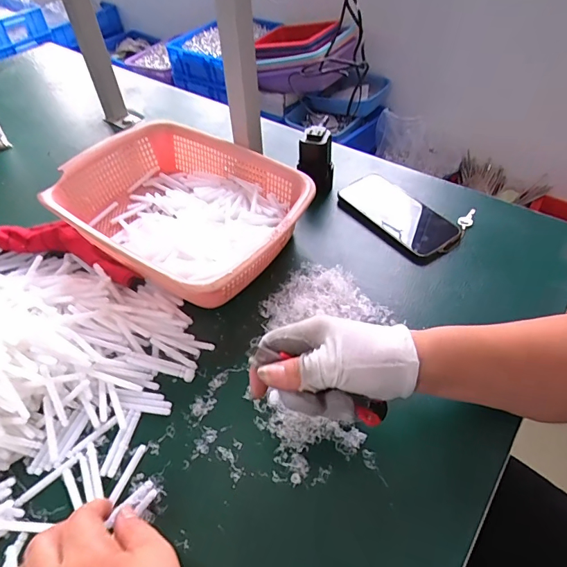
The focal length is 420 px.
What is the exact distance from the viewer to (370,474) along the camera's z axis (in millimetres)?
348

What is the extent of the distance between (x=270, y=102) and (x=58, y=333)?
1358 millimetres

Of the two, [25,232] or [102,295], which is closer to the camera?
[102,295]

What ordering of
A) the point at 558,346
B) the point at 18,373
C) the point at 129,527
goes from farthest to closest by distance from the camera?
the point at 18,373, the point at 558,346, the point at 129,527

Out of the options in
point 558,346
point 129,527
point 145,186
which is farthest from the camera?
point 145,186

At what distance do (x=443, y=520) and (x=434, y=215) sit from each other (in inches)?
14.09

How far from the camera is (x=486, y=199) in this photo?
55.8 centimetres

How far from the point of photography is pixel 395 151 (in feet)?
5.01

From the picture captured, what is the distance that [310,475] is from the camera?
34.9 cm

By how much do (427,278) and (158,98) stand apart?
63.9 centimetres

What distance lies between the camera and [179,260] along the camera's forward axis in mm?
462

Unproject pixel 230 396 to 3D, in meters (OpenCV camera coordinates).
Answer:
(-0.050, 0.108, 0.398)

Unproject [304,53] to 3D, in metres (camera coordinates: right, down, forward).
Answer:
(0.070, -0.764, 1.381)

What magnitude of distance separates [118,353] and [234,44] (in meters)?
0.36

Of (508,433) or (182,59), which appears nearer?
(508,433)

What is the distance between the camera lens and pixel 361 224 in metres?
0.55

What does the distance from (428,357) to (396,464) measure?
0.11 metres

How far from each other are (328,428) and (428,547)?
0.373 feet

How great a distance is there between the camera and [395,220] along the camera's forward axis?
1.923 feet

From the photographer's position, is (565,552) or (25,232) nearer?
(565,552)

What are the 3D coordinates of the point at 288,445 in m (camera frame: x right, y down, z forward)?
(0.004, 0.141, 0.365)

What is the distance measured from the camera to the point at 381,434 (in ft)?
1.20

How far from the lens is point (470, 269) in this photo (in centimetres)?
49.4
